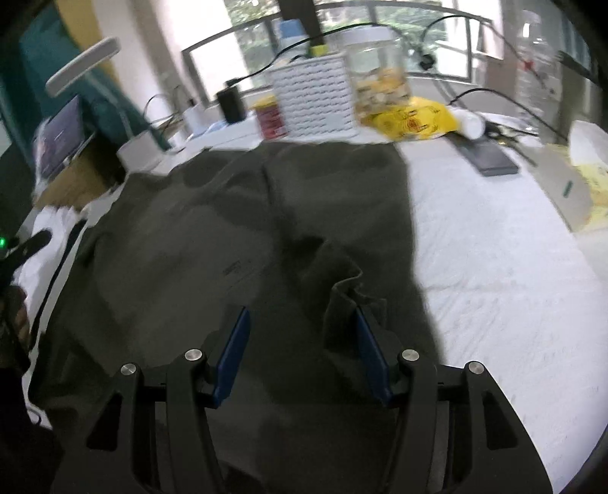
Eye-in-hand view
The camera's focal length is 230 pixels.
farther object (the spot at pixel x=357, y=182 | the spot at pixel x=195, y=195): the spot at pixel x=195, y=195
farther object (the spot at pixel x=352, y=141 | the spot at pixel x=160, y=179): the spot at pixel x=160, y=179
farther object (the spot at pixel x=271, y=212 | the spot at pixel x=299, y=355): the spot at pixel x=271, y=212
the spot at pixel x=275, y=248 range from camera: 17.8 centimetres
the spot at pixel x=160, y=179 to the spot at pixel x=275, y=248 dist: 27.9 centimetres
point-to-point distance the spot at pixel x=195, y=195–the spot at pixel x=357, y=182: 19.4 centimetres
